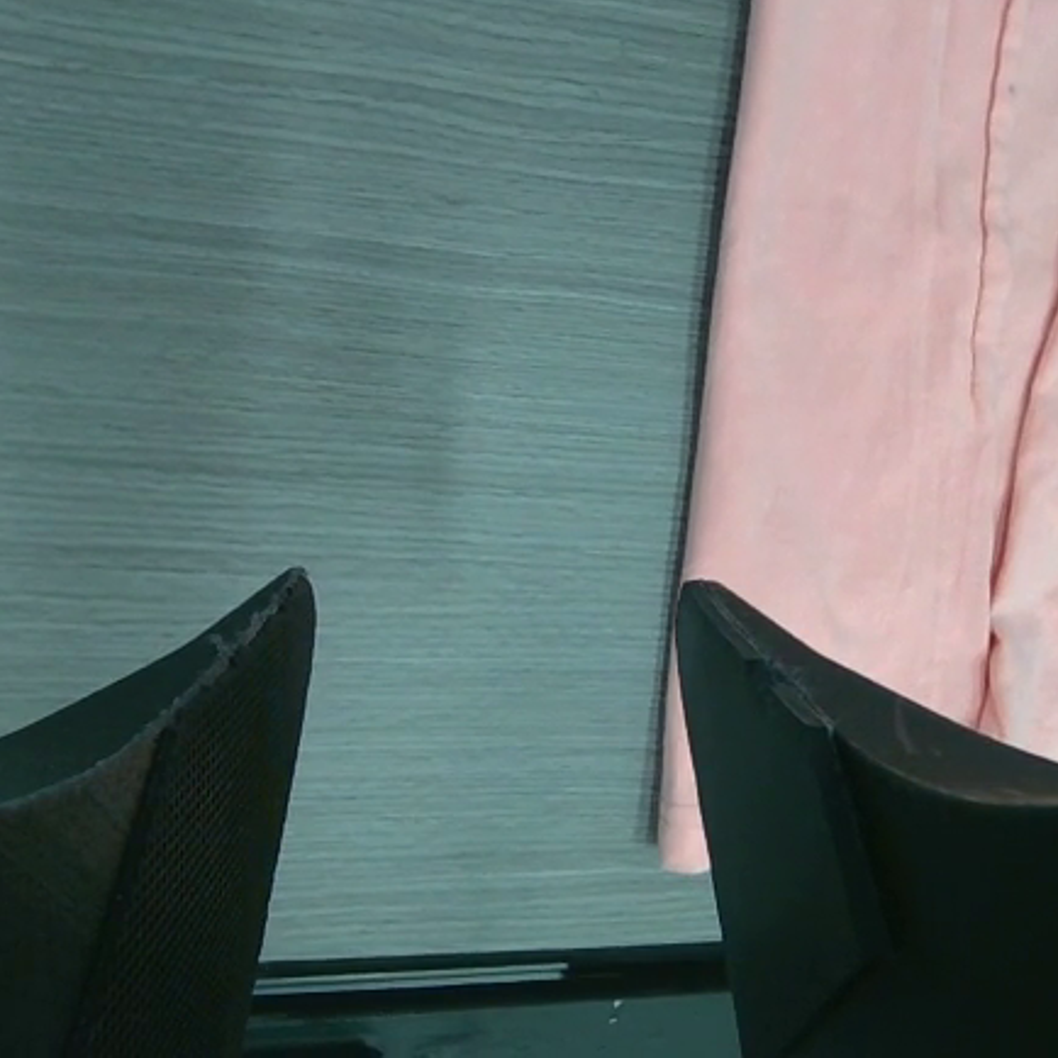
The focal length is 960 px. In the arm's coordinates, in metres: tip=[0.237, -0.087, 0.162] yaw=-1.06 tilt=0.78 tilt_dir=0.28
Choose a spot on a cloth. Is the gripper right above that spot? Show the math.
Cloth: at (1012, 266)
Spot straight below the gripper: (396, 480)
Error right in the image ≈ 0.213 m
Error up in the image ≈ 0.069 m
Image right, in the arm's axes = (cos(yaw), sin(yaw)) = (cos(-1.06), sin(-1.06)) = (0.489, -0.872)
Image up, in the arm's axes = (-sin(yaw), cos(yaw)) = (0.872, 0.489)
Move = error right · image right + error up · image up = 0.213 · (0.489, -0.872) + 0.069 · (0.872, 0.489) = (0.164, -0.152) m
New position = tip + move = (0.237, -0.087) + (0.164, -0.152) = (0.401, -0.239) m
Length of the move = √(0.164² + (-0.152)²) = 0.224 m
Lined up (within 0.02 m)? 0.224 ≥ 0.02, so no
